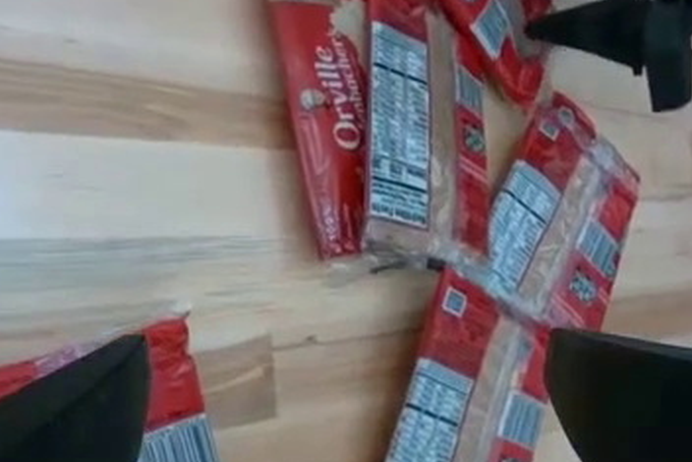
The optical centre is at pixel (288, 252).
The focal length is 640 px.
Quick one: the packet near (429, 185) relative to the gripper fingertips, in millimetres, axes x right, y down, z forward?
(68, -56, 245)
